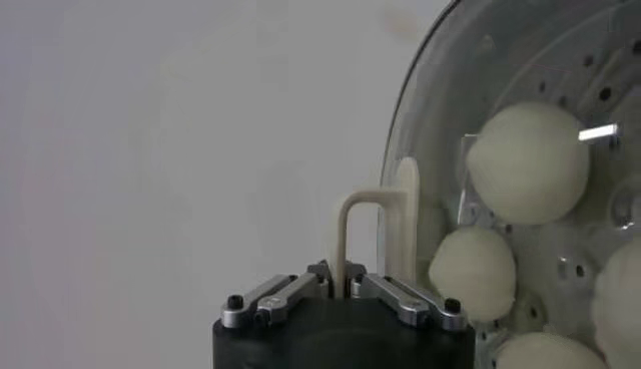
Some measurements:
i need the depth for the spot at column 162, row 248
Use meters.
The spot at column 162, row 248 appears at a camera distance of 0.484m.
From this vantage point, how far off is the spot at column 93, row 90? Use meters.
Relative to the camera, the spot at column 93, row 90 sits at a depth of 0.495m.
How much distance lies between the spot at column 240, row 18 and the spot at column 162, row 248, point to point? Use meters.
The straight-line distance between the spot at column 240, row 18 and the spot at column 162, row 248 is 0.378m.
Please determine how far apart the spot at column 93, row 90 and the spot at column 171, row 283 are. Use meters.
The estimated distance from the spot at column 171, row 283 to the spot at column 93, row 90 is 0.313m.
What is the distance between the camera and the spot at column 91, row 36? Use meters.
The range from the camera to the spot at column 91, row 36 is 0.503m.
